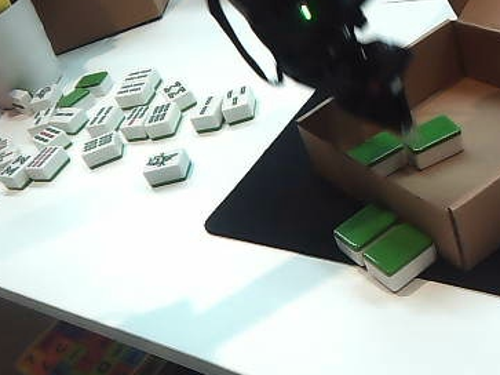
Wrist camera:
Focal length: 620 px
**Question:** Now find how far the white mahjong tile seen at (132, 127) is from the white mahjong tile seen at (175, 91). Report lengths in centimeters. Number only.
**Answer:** 7.5

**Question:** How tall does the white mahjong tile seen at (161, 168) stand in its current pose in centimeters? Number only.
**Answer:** 2.2

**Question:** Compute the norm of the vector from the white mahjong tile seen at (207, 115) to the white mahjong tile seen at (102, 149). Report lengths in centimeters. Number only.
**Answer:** 13.7

